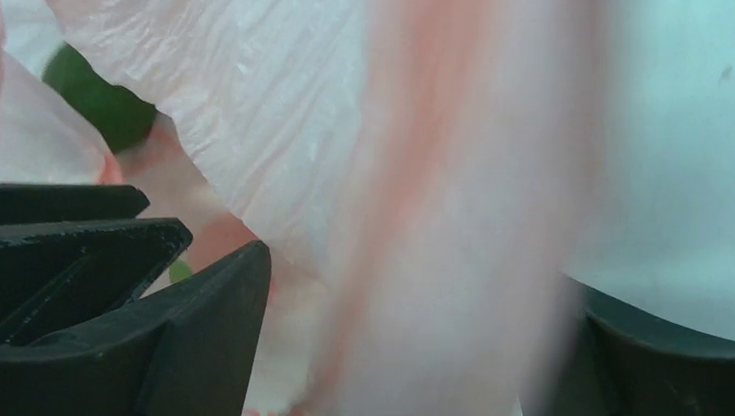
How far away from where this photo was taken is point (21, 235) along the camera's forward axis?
0.509 feet

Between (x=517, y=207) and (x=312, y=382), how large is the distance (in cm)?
14.0

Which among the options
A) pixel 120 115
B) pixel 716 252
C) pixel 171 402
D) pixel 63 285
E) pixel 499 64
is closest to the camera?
pixel 171 402

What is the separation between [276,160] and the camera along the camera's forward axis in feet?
0.891

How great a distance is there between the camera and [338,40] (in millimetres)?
276

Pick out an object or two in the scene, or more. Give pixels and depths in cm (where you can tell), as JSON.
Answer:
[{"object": "green fruit", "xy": [97, 98]}, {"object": "bag", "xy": [292, 76], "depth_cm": 27.9}]

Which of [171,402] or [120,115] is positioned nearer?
[171,402]

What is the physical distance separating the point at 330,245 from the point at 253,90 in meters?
0.106

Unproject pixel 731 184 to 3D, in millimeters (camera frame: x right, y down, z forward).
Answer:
(158, -10, 195)

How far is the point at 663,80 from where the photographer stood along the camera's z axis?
21.0cm

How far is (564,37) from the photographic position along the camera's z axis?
224mm

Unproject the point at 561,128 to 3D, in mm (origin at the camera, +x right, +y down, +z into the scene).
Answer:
(94, -39, 222)

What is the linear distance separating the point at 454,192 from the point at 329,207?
7.3cm

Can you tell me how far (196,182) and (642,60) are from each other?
26.6cm

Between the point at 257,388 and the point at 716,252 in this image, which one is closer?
the point at 716,252

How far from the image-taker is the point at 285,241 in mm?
264

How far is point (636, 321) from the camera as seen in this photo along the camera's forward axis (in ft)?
0.267

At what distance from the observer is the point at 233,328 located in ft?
0.389
